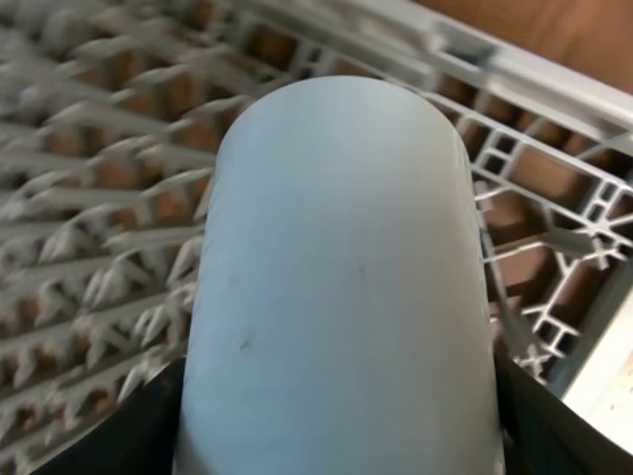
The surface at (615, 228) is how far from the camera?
0.227 m.
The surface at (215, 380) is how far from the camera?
0.082 m.
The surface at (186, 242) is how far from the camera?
0.308 m.
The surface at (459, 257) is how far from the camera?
0.092 m.
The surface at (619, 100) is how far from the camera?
0.152 m.
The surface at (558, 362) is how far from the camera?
0.241 m.
